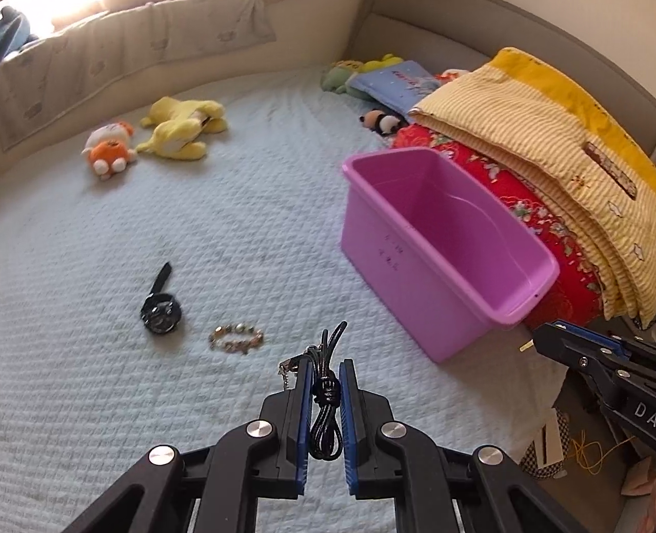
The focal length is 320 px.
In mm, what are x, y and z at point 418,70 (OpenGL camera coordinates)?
(353, 778, -1029)

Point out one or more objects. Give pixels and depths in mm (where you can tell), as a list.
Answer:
- limp black cord necklace [325,398]
- pale quilted bed [68,408]: 325 mm

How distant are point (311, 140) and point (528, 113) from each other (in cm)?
60.0

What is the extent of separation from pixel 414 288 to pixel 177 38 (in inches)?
46.89

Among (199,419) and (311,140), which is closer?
(199,419)

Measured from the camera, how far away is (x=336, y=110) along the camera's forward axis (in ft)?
3.453

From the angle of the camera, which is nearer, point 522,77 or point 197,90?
point 522,77

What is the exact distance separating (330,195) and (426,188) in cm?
22.1

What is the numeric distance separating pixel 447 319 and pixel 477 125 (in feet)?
1.386

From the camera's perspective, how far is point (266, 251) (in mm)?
587

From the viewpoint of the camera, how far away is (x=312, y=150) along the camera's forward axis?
0.842 meters

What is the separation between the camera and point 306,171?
0.774 m

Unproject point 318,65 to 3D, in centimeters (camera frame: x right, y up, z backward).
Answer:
(-4.8, 103.2, -137.6)

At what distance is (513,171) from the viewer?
54.7 cm

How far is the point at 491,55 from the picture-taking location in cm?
92.7

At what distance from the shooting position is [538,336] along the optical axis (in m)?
0.152

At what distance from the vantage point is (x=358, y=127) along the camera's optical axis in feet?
3.230

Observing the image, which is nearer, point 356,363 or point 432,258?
point 432,258
